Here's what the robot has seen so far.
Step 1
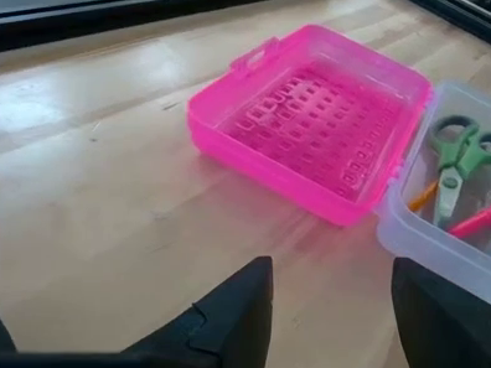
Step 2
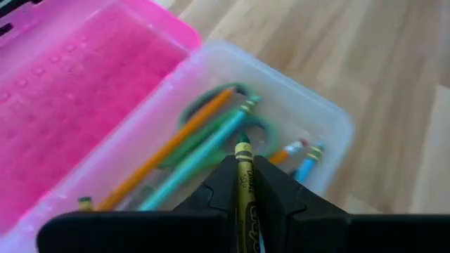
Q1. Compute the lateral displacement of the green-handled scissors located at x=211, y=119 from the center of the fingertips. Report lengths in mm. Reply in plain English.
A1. Just about 24 mm to the left.

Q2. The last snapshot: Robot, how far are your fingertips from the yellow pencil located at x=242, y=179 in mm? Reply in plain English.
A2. The fingertips are 17 mm from the yellow pencil located at x=242, y=179.

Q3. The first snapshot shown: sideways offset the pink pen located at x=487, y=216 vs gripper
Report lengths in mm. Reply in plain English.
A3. Looks like 122 mm to the right.

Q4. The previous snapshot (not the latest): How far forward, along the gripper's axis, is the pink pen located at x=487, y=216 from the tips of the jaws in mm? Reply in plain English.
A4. Approx. 171 mm.

